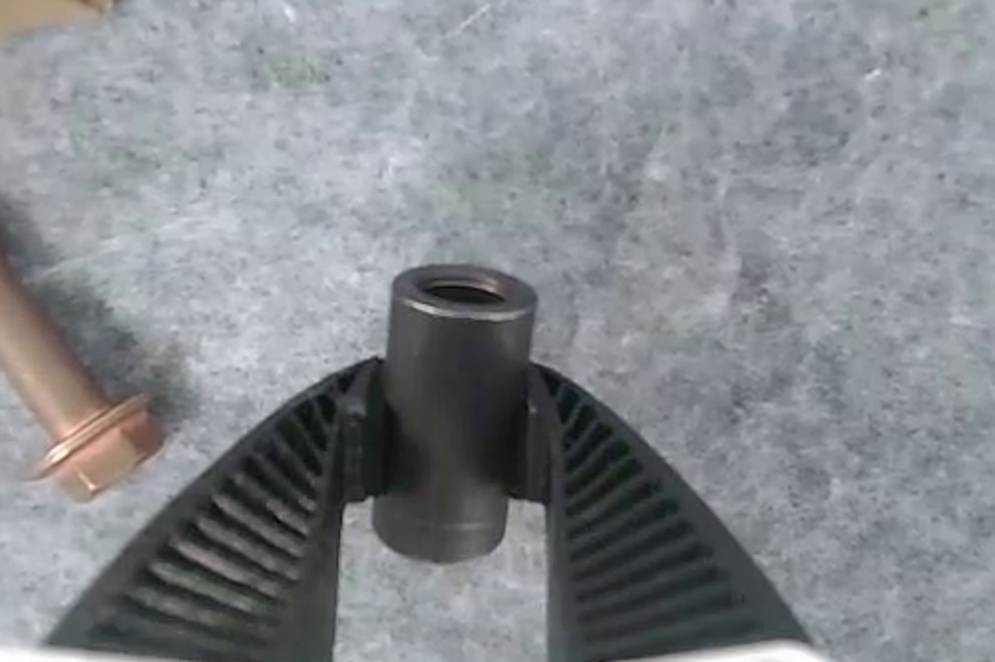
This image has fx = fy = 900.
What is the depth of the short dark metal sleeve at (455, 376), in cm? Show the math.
True size ~ 4.1 cm
Edges: (435, 561), (467, 267)
Apparent size = sqrt((467 - 435)**2 + (561 - 267)**2) = 296 px
Depth = focal length * true size / apparent size = 900 * 4.1 / 296 = 12.5 cm
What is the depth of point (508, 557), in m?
0.15
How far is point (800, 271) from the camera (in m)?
0.15
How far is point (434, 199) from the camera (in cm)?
14.8
